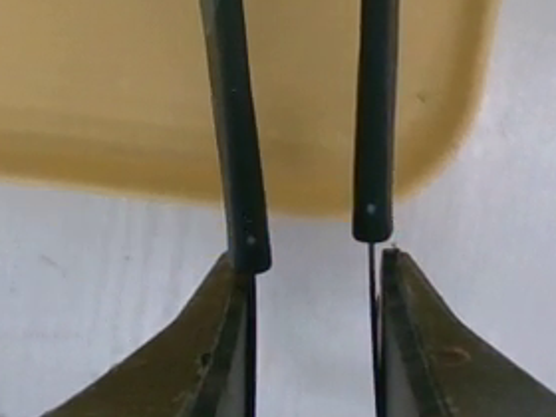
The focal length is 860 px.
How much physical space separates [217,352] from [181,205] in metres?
0.114

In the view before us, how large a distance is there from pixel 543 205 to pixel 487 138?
0.074 ft

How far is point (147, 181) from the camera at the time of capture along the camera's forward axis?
0.199 metres

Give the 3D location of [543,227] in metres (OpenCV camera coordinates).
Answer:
(0.066, 0.005, 0.209)

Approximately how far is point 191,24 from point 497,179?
0.082m

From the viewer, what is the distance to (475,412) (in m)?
0.079

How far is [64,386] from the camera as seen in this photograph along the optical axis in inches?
8.78

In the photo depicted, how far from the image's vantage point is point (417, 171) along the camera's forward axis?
196mm

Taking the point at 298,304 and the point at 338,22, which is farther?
the point at 298,304

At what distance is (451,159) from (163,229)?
0.072m

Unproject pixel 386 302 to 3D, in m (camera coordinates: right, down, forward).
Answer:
(0.015, 0.013, 0.119)

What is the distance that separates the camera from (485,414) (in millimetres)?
79

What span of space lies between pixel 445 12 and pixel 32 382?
0.137 metres

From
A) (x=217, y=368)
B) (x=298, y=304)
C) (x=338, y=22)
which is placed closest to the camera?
(x=217, y=368)

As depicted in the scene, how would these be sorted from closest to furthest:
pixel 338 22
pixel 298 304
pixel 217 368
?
pixel 217 368 < pixel 338 22 < pixel 298 304

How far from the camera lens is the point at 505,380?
8.9 cm

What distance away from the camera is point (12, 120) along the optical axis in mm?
201

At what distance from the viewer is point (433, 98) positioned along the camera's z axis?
0.197 meters

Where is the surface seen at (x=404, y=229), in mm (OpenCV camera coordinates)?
(31, 5, 210)

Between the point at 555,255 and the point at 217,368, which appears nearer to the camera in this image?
the point at 217,368

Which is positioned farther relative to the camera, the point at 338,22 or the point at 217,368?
the point at 338,22

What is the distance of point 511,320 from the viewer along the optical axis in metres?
0.216

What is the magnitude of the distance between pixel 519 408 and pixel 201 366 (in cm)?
3.4
